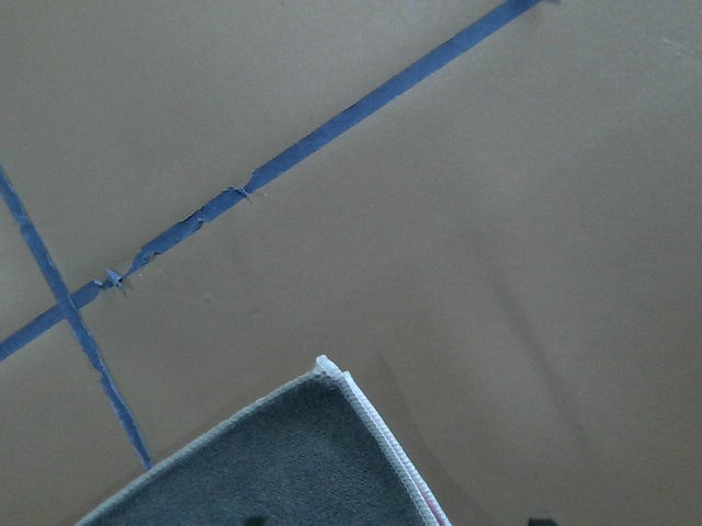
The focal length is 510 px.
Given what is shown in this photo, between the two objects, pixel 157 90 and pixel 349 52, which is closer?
pixel 349 52

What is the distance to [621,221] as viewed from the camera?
0.247 m

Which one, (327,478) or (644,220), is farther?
(327,478)

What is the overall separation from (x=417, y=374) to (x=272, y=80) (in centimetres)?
17.8

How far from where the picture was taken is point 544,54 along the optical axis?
253 mm

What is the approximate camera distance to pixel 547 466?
0.831 ft

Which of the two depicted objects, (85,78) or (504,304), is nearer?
(504,304)

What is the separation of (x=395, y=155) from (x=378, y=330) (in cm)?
9.3

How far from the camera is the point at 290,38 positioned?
0.913 ft

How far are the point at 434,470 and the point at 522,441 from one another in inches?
1.86

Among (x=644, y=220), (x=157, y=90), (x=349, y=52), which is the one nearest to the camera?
(x=644, y=220)

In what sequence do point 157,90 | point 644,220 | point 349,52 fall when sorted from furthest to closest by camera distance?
point 157,90 > point 349,52 > point 644,220

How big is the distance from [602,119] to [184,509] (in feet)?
0.999

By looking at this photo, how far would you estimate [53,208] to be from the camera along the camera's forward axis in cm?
30.6

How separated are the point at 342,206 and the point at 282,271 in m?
0.049

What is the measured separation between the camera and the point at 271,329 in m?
0.281

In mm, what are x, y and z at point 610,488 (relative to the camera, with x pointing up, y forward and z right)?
(-111, 248, 126)

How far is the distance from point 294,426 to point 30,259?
0.192 m

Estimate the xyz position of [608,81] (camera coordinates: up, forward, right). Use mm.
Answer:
(88, 248, 125)

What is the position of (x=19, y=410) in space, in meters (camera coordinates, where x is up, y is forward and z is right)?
(-0.092, 0.311, -0.205)

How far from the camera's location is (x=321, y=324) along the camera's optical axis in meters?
0.275

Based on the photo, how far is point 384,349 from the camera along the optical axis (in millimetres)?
269

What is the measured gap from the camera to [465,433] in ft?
0.856
